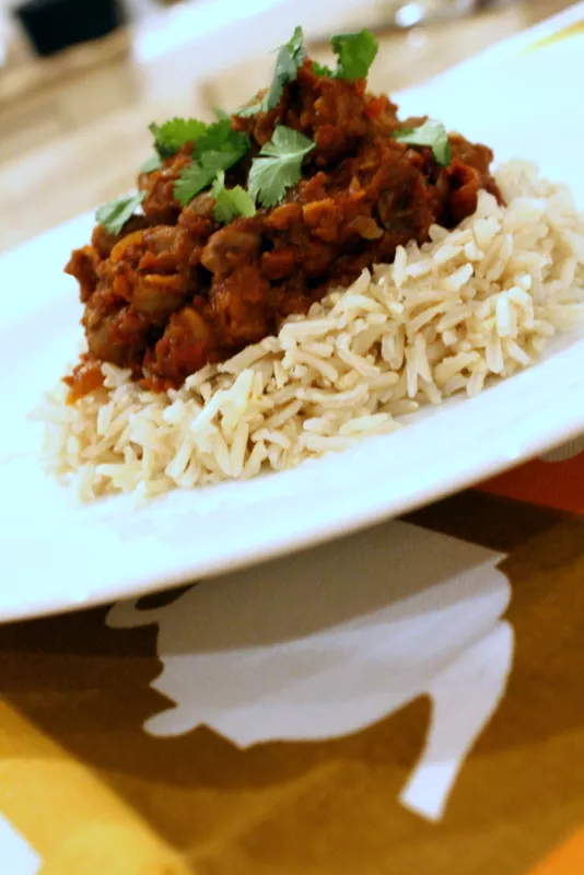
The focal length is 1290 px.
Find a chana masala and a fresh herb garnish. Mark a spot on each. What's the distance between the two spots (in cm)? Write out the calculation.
Chana masala: pixel (263, 216), depth ≈ 32.4 cm
Fresh herb garnish: pixel (280, 74), depth ≈ 33.2 cm
Gap across the image ≈ 3.8 cm
Depth gap = 33.2 - 32.4 = 0.8 cm
Straight-line distance = sqrt(gap across the image^2 + depth gap^2) = sqrt(3.8^2 + 0.8^2) = 3.9 cm
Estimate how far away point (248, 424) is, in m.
0.314
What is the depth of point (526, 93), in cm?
43.3
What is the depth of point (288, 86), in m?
0.334
